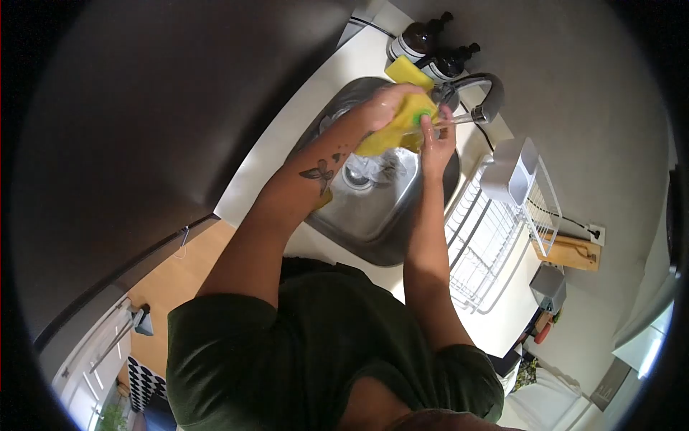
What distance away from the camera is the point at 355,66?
15.87 inches

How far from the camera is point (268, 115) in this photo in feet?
1.241

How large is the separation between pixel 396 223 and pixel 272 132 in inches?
18.34

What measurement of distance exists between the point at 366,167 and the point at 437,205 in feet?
1.035

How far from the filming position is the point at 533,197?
0.607m

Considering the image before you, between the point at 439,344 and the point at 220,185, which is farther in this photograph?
the point at 220,185

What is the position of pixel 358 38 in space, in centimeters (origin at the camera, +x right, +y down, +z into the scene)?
(2.9, -42.4, 38.4)

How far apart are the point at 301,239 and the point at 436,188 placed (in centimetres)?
28.4

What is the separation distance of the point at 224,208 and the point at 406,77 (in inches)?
18.43

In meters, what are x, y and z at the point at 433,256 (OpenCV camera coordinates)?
(0.151, 0.062, 0.362)

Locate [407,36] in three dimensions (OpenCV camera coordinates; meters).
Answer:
(0.123, -0.370, 0.315)

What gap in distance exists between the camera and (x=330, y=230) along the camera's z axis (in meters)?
0.632

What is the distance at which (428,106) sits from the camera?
312 millimetres

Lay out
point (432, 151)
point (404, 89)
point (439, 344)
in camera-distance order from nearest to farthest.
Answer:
point (439, 344), point (404, 89), point (432, 151)

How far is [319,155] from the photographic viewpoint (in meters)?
0.301

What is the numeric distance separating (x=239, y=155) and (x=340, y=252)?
29.5 cm

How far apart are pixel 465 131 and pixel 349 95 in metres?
0.325

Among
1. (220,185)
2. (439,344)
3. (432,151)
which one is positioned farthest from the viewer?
(220,185)

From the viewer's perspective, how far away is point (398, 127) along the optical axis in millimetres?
370

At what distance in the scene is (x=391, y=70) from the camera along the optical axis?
392 millimetres

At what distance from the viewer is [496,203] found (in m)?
0.560

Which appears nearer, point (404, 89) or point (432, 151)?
point (404, 89)
